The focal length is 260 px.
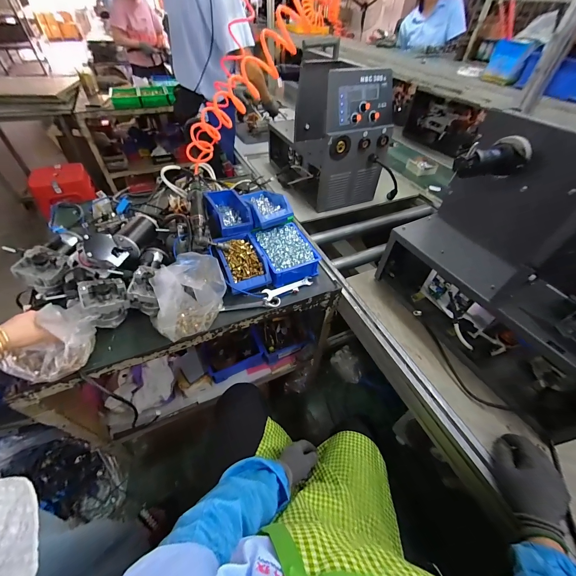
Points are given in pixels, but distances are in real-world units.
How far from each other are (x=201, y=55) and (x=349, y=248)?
1.034 metres

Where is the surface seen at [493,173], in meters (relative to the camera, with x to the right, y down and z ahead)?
(0.437, -0.244, 0.562)

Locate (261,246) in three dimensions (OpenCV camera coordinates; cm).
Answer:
(-7.7, -12.2, 76.8)

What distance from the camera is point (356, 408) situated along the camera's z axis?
1.230 metres

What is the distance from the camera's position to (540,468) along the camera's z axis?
42.1 cm

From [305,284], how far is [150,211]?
66.6 centimetres

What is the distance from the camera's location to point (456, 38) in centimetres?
191.5

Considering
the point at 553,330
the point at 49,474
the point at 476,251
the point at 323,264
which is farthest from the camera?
the point at 49,474

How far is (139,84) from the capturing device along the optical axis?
1.961m

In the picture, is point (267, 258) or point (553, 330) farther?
point (267, 258)

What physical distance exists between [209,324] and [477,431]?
0.616 metres

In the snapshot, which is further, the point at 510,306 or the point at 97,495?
the point at 97,495

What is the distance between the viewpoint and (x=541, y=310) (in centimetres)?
49.2

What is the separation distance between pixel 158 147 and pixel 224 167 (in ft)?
4.726

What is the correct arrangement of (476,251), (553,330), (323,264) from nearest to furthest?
(553,330)
(476,251)
(323,264)

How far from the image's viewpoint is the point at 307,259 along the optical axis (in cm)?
74.8

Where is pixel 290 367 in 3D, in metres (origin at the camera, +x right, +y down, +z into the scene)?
(0.011, 0.310, 1.029)

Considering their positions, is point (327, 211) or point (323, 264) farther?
point (327, 211)

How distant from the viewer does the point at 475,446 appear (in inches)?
19.89

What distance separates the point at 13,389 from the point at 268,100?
160.0cm

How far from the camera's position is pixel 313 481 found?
0.577m

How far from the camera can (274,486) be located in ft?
1.557

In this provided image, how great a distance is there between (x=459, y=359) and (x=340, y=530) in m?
0.432
